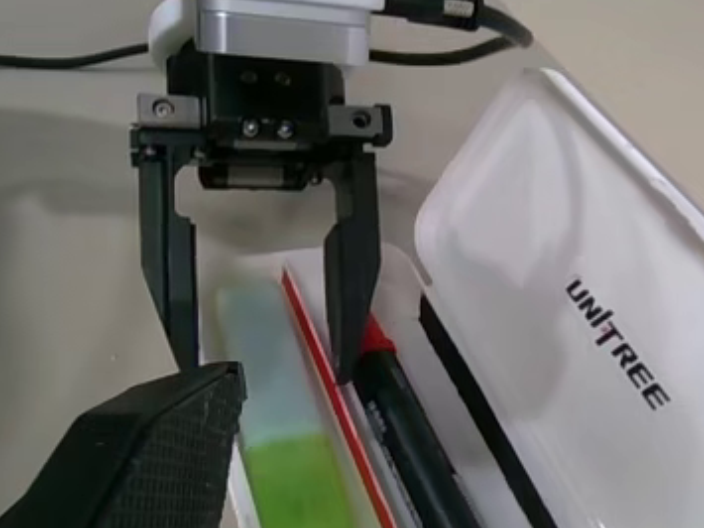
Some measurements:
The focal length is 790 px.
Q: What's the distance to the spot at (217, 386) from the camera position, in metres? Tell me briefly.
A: Roughly 0.10m from the viewpoint.
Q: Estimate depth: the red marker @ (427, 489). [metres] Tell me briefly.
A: Estimated at 0.24m.
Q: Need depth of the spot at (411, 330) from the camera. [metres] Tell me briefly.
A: About 0.30m.
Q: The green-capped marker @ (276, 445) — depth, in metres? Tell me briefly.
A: 0.25m or so.
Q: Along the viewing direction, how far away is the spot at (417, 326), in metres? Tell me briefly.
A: 0.31m or so.
